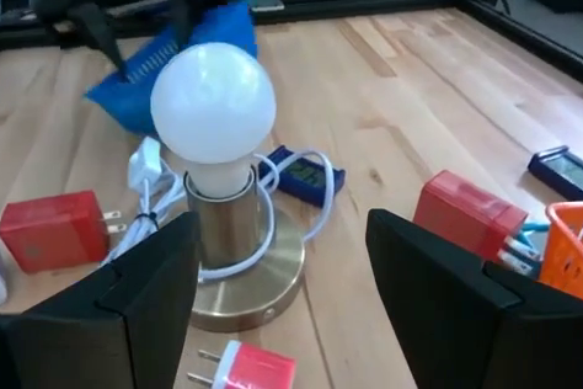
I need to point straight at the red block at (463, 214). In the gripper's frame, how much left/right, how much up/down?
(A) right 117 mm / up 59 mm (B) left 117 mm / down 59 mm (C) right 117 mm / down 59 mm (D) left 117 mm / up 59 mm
C
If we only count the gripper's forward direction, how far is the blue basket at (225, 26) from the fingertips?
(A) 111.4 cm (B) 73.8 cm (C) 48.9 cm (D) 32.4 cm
D
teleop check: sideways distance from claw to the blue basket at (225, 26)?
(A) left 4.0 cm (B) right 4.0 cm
A
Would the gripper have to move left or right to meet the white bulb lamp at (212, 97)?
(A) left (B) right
A
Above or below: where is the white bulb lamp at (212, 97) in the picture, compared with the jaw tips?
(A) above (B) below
A
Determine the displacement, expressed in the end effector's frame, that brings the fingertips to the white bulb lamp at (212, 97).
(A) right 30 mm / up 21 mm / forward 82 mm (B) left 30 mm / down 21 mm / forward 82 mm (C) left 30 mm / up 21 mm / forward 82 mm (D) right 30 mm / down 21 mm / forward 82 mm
C
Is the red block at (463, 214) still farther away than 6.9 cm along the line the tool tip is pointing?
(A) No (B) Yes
B
